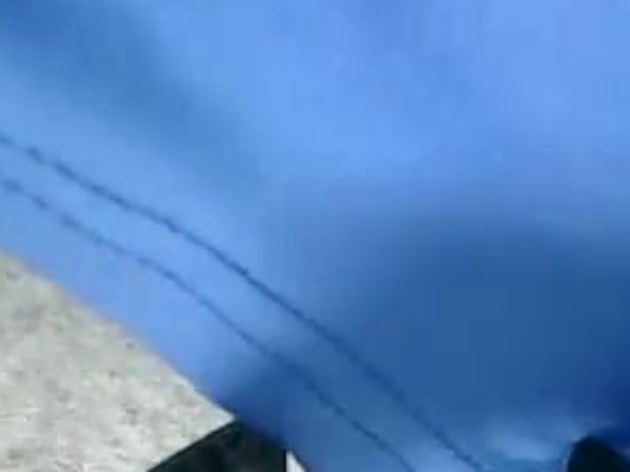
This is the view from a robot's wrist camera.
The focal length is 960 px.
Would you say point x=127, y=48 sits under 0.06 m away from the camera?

No.

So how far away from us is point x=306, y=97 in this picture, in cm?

8.4 cm.

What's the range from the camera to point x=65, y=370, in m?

0.120 m.

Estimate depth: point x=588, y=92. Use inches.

3.1 in.

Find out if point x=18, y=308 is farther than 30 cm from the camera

No.

